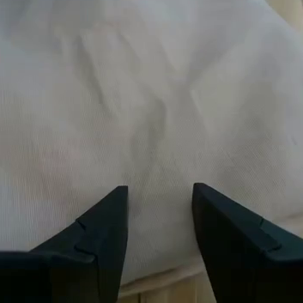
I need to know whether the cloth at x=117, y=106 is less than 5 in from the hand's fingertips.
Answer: yes
